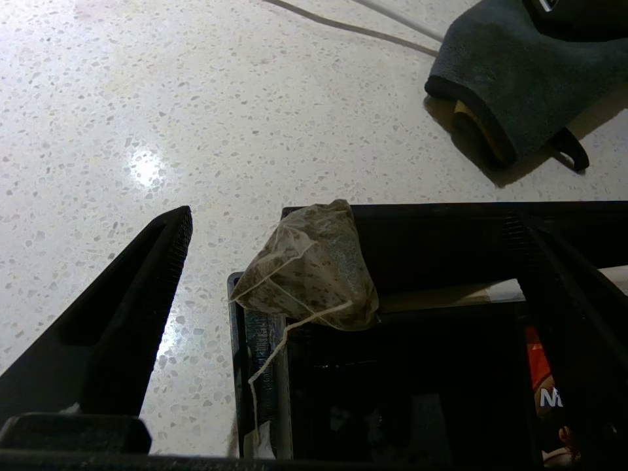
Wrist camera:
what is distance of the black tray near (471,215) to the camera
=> approx. 15.4 cm
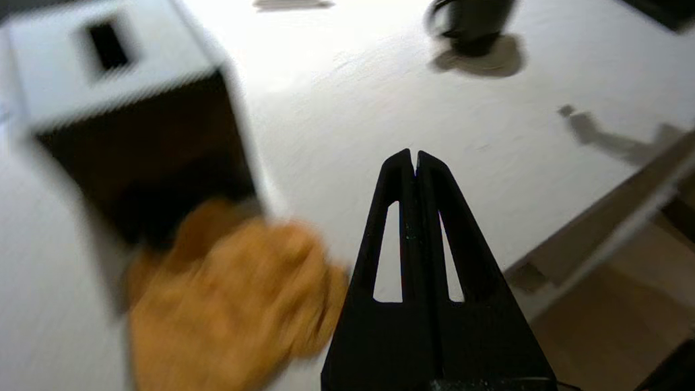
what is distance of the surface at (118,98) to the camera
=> approx. 30.0 cm
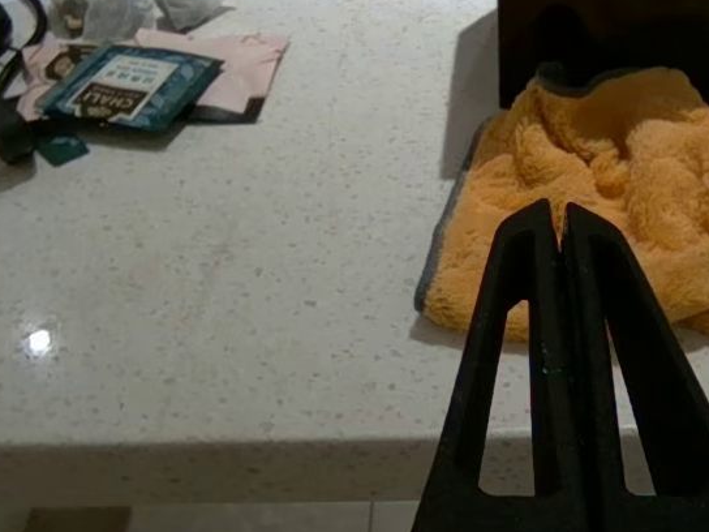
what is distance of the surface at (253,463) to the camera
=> approx. 30.3 cm
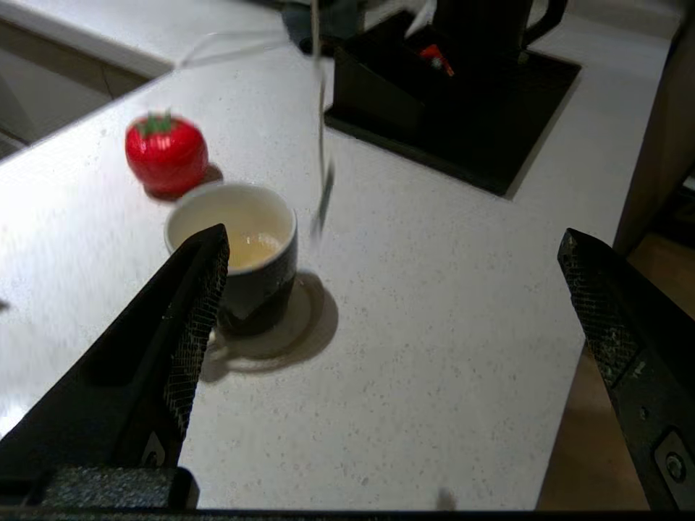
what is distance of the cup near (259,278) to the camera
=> approx. 32.3 cm
